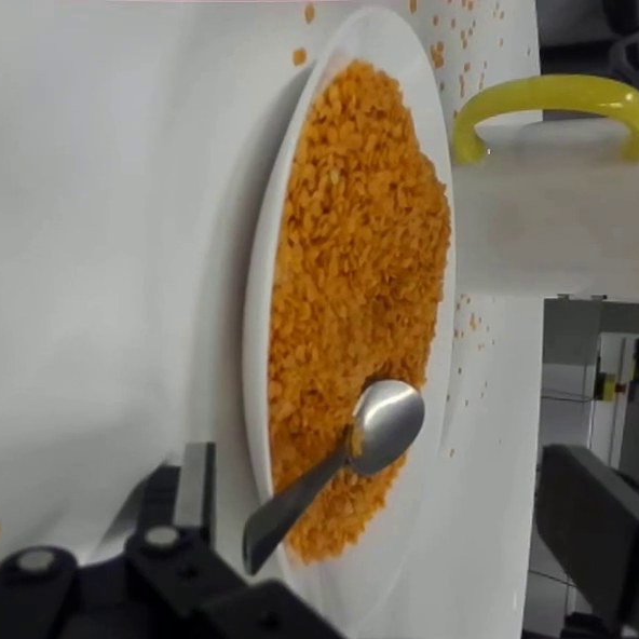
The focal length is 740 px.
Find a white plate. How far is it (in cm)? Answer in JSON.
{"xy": [342, 584], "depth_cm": 24.1}
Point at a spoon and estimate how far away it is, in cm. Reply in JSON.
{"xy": [390, 411], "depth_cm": 24.9}
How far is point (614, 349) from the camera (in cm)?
226.5
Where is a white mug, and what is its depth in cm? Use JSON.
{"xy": [562, 181], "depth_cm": 30.8}
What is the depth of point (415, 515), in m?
0.299
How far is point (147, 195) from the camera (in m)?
0.145
